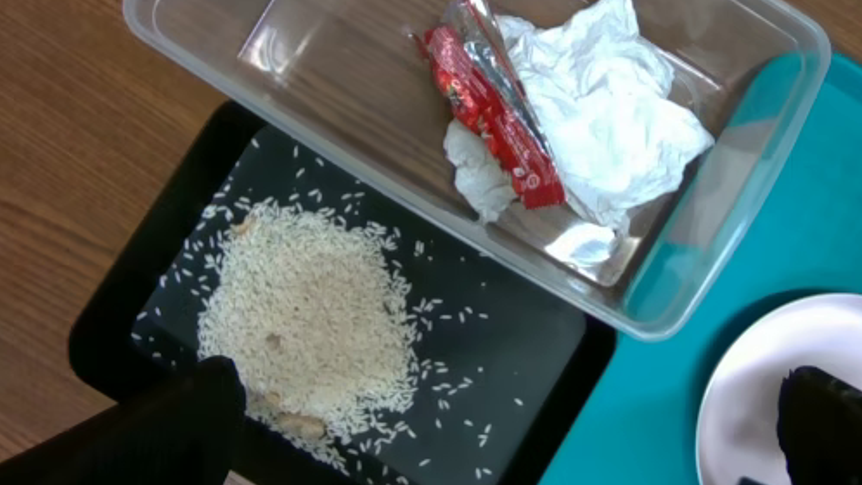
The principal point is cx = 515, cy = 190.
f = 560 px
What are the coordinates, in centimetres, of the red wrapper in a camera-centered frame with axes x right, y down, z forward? (-2.0, -6.0, 32.4)
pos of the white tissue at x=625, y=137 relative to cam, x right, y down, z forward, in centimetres (6.8, -3.3, 34.8)
